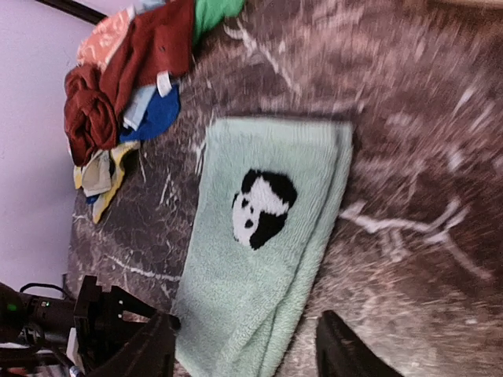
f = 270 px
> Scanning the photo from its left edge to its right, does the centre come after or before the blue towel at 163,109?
after
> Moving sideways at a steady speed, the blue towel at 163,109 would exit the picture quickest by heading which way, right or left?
left
